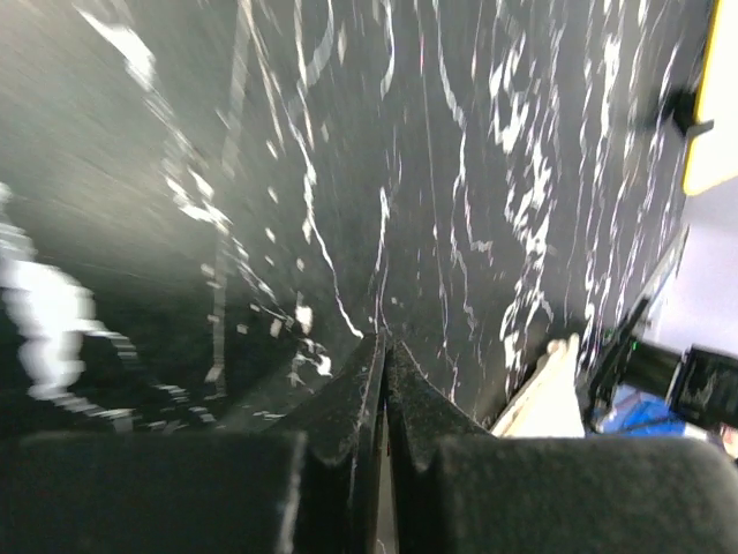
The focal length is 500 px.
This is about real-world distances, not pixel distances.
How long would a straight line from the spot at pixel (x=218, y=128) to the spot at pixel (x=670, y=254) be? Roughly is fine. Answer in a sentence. The spot at pixel (x=670, y=254) lies at a distance from the spot at pixel (x=218, y=128) of about 78 cm.
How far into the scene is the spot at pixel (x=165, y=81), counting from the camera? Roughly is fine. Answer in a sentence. The spot at pixel (x=165, y=81) has a depth from the camera of 10 cm.
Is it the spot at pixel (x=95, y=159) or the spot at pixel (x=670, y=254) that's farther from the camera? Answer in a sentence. Between the spot at pixel (x=95, y=159) and the spot at pixel (x=670, y=254), the greater distance from the camera belongs to the spot at pixel (x=670, y=254).
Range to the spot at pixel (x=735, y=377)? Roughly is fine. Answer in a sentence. The distance from the camera to the spot at pixel (x=735, y=377) is 50 cm.
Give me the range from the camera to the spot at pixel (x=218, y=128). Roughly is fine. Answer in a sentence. The depth of the spot at pixel (x=218, y=128) is 11 cm.
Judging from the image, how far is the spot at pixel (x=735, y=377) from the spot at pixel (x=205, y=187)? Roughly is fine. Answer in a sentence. The vector from the spot at pixel (x=735, y=377) to the spot at pixel (x=205, y=187) has a length of 58 cm.
